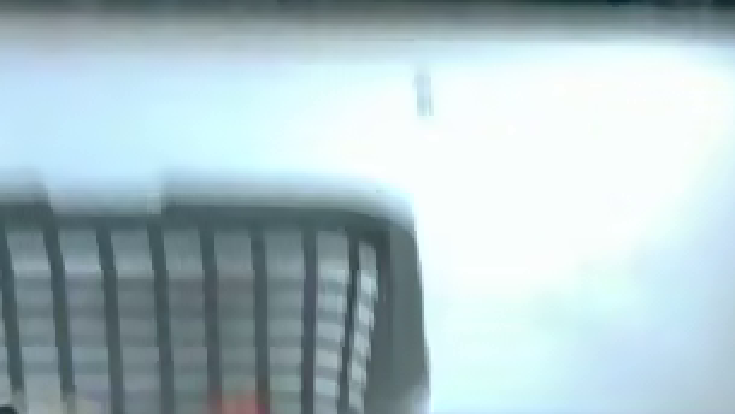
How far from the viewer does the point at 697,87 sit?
641 mm

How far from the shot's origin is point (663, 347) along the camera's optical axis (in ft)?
2.384

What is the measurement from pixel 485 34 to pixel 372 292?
0.803 ft

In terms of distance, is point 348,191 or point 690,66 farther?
point 348,191

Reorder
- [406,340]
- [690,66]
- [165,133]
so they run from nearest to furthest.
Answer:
[406,340] < [690,66] < [165,133]

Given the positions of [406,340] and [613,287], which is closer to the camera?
[406,340]

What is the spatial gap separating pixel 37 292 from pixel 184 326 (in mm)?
106

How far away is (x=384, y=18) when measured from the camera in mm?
652

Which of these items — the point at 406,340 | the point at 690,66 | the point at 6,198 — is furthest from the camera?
the point at 690,66

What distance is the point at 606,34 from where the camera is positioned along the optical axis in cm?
63.6

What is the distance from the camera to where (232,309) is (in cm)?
62.0

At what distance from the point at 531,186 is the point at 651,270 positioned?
14.0cm

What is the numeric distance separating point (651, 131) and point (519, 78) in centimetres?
12.6

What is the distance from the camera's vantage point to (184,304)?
0.617 meters

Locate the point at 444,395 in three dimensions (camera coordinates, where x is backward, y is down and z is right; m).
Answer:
(-0.764, 0.182, 0.077)

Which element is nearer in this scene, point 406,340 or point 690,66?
point 406,340

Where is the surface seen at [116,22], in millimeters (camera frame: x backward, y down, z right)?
(-677, -157, -210)

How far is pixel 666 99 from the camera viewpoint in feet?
2.127

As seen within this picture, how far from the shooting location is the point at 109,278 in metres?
0.594

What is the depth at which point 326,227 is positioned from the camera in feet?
1.861

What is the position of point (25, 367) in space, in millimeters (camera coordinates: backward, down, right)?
(-603, 116, -247)

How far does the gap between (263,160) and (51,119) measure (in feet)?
0.618

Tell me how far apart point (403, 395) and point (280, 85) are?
37.8cm
